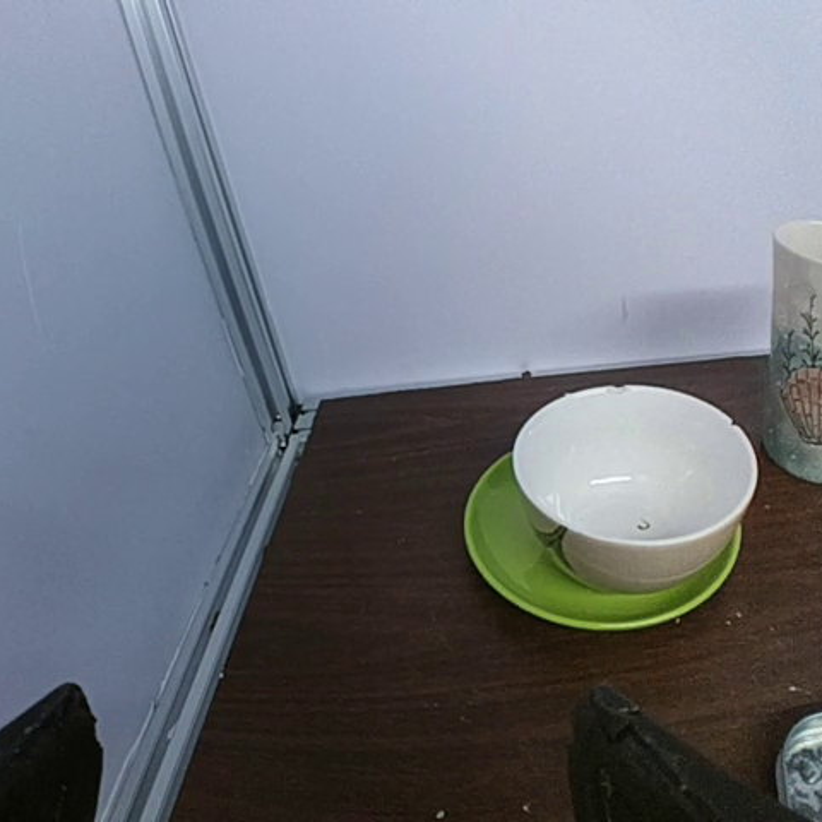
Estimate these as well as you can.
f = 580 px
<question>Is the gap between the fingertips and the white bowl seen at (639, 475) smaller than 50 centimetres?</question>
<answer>Yes.</answer>
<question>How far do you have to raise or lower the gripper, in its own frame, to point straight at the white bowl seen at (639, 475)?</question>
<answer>Down by 5.1 centimetres.</answer>
